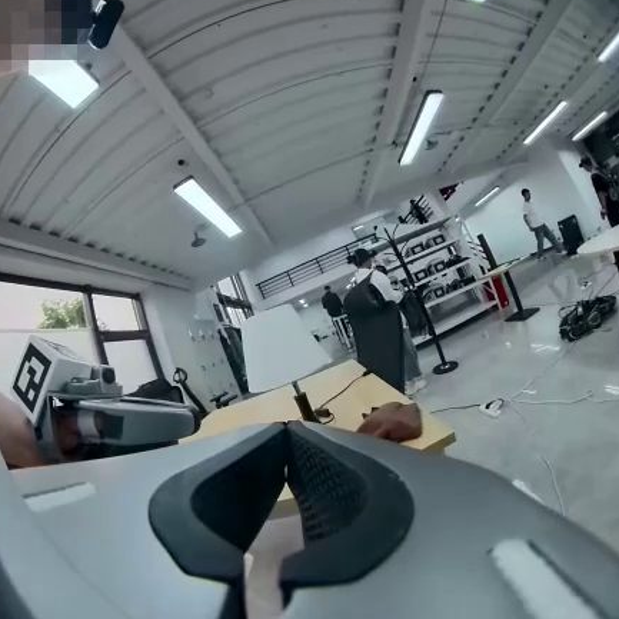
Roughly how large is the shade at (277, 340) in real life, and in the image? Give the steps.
Actual span ≈ 16.4 cm
Edge pixels: (268, 311), (291, 380)
Span in pixels = sqrt((291 - 268)^2 + (380 - 311)^2) = 73 px
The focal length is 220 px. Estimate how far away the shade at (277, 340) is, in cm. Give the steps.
Depth = focal length * actual span / span in pixels = 220 * 16.4 / 73 = 49.4 cm
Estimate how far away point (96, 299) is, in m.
2.319
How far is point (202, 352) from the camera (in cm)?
301.7
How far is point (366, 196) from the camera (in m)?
3.317
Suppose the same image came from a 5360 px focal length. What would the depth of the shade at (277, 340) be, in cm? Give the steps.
Depth = focal length * actual span / span in pixels = 5360 * 16.4 / 73 = 1204.2 cm
